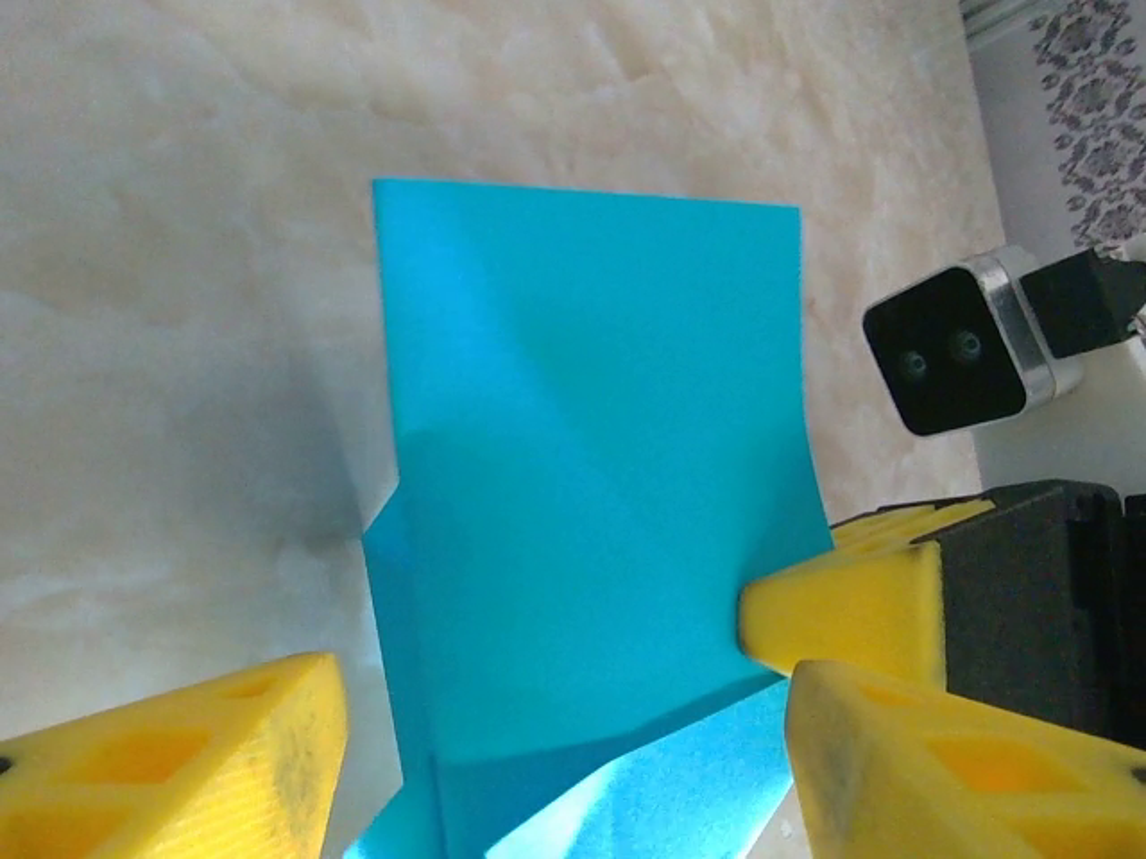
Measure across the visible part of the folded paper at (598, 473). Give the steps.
Physical span: about 10.1 cm
Edge pixels: (592, 769), (605, 193)
Apparent span = sqrt((605 - 592)^2 + (769 - 193)^2) = 576 px
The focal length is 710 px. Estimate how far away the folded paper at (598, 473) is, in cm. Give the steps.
Distance = focal length * physical span / apparent span = 710 * 10.1 / 576 = 12.4 cm
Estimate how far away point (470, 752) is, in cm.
11.5
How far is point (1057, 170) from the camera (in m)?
0.656
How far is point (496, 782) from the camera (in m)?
0.117
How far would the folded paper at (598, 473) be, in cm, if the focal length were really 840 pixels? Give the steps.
Distance = focal length * physical span / apparent span = 840 * 10.1 / 576 = 14.7 cm
